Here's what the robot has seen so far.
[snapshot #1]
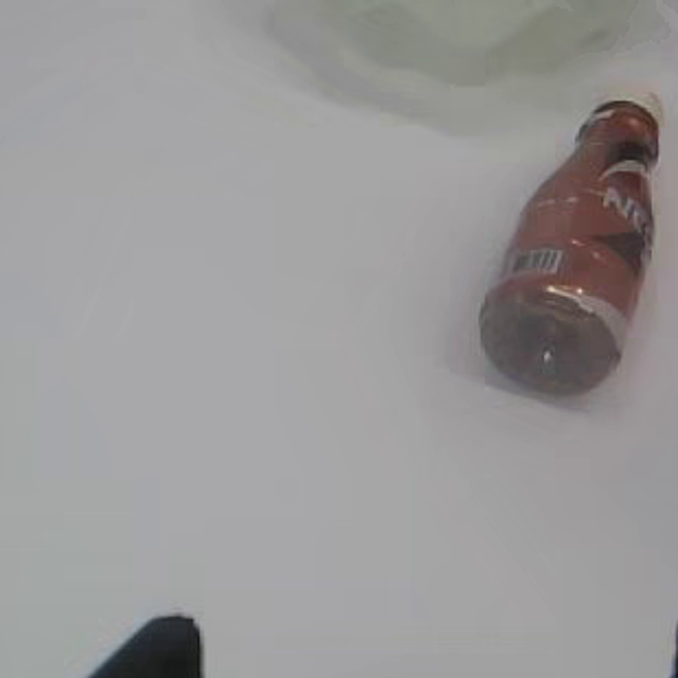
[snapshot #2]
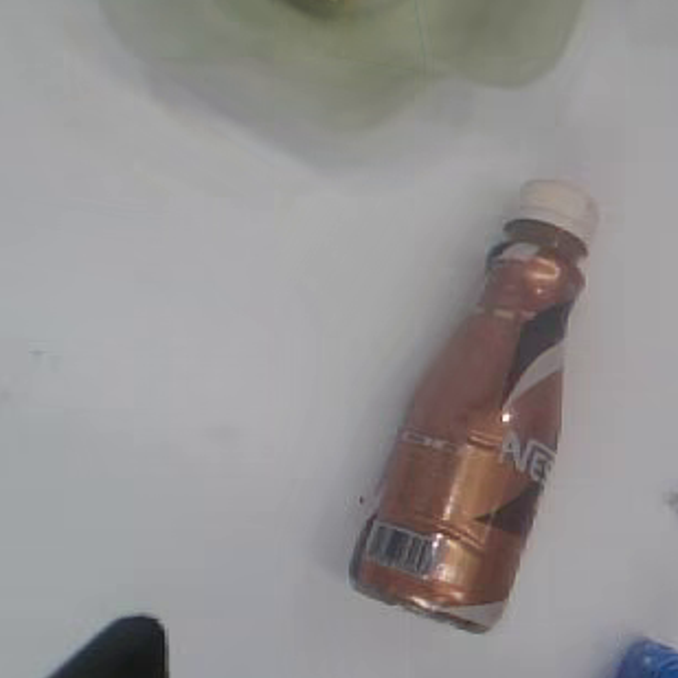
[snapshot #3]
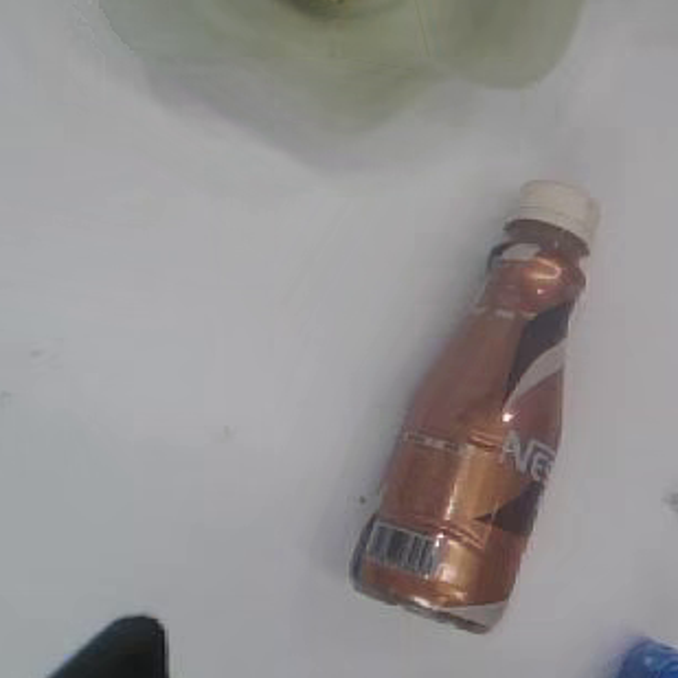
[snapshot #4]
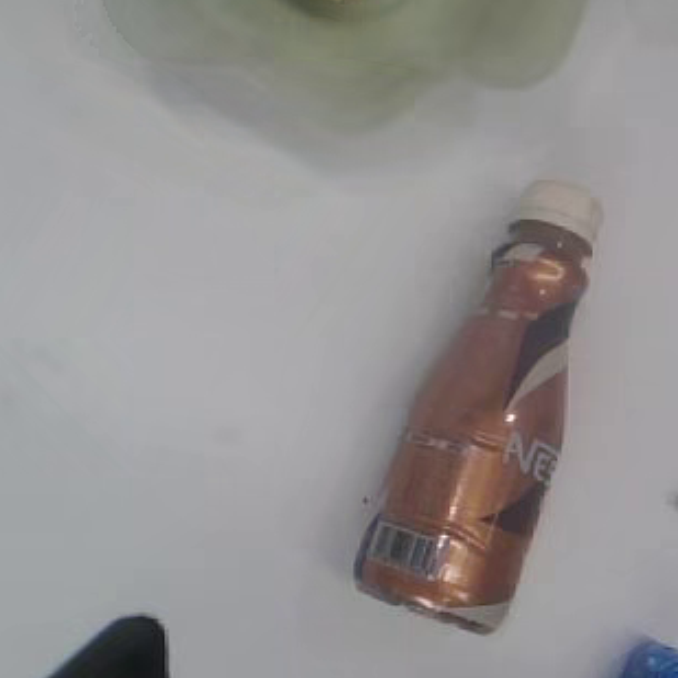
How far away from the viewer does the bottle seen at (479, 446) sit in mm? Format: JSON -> {"result_mm": 365}
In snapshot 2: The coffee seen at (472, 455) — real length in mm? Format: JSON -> {"result_mm": 160}
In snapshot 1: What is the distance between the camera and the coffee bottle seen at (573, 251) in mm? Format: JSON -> {"result_mm": 409}
